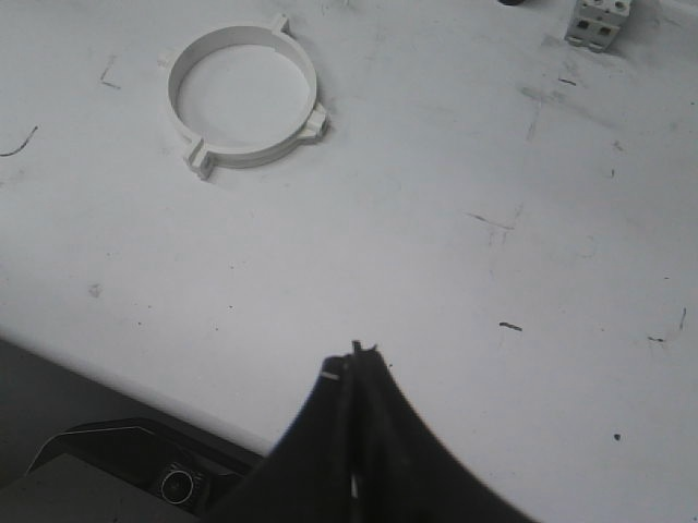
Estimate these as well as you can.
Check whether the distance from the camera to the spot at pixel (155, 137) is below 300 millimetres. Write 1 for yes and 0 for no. 0
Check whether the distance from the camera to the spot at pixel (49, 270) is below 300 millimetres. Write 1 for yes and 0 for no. 0
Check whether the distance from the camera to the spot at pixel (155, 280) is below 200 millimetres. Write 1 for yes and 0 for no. 0
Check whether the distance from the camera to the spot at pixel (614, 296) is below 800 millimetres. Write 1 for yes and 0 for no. 1
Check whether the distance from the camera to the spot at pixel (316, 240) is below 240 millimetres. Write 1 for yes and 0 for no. 0
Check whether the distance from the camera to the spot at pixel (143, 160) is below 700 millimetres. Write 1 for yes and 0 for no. 1
